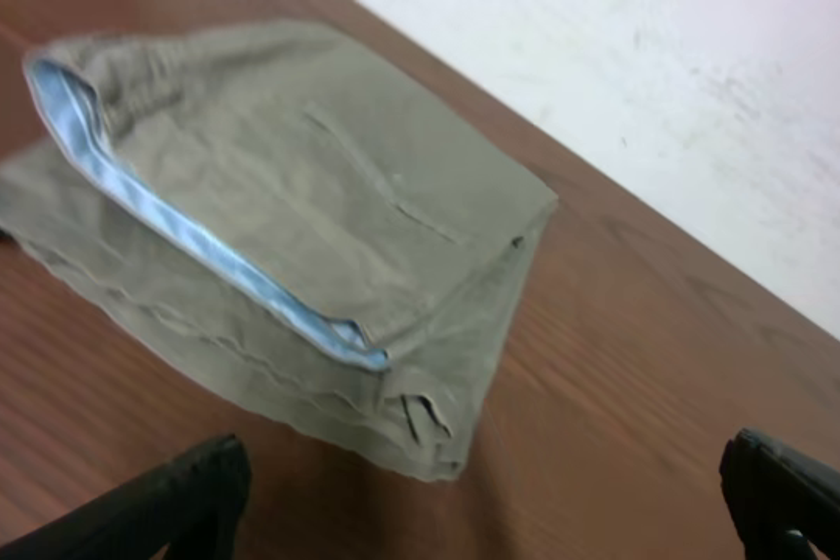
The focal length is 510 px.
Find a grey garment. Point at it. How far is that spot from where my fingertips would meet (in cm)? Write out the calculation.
Where the fingertips would meet: pixel (482, 459), depth ≈ 9.5 cm
Grey garment: pixel (285, 139), depth ≈ 29.3 cm
Ahead = object depth - fingertip depth = 29.3 - 9.5 = 19.8 cm
Right of the fingertips ≈ -11.7 cm
Down from the fingertips ≈ -11.6 cm
Total distance = √(ahead² + right² + down²) = √(19.8² + (-11.7)² + (-11.6)²) = 25.8 cm
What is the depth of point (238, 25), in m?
0.408
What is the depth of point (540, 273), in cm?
39.1
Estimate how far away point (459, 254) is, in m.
0.313
